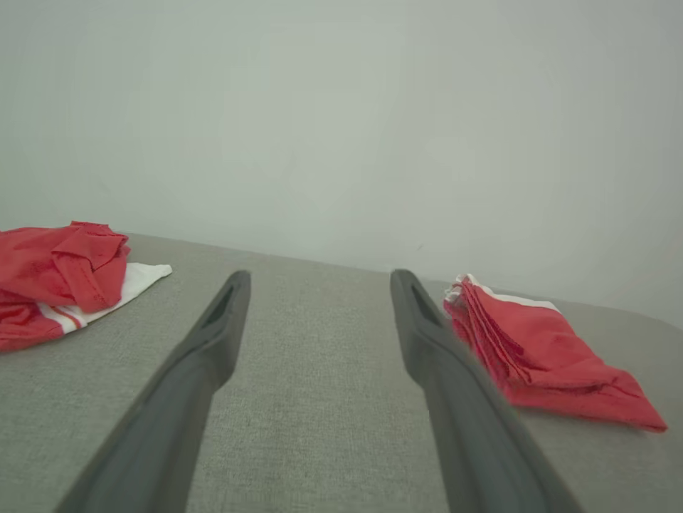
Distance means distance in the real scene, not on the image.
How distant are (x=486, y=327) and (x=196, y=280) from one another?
0.981ft

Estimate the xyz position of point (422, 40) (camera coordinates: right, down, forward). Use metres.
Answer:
(0.124, -0.335, 0.552)

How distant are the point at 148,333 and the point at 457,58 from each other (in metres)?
0.591

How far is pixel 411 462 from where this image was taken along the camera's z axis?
229mm

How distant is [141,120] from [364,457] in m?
0.579

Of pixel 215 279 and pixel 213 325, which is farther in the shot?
pixel 215 279

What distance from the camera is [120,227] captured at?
0.590 meters

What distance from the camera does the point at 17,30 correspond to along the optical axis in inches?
18.33

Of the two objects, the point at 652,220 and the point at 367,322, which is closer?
the point at 367,322

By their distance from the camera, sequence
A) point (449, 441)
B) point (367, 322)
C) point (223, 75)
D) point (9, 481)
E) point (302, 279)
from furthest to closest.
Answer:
point (223, 75)
point (302, 279)
point (367, 322)
point (9, 481)
point (449, 441)

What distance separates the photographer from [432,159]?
24.45 inches

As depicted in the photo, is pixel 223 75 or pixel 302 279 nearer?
pixel 302 279

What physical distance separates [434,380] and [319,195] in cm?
56.1

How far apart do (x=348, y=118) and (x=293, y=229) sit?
0.693 feet

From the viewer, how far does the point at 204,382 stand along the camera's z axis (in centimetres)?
7.4

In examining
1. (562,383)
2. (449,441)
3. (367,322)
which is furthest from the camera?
(367,322)

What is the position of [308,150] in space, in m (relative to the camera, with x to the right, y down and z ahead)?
(-0.057, -0.178, 0.589)

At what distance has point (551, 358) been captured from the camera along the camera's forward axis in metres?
0.312

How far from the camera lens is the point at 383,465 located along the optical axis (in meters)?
0.222

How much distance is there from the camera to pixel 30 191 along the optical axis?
0.547 meters

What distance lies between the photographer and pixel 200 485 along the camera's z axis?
0.600ft

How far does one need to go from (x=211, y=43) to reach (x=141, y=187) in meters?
0.257

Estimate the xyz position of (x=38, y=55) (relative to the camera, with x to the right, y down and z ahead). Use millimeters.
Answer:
(-459, -308, 481)
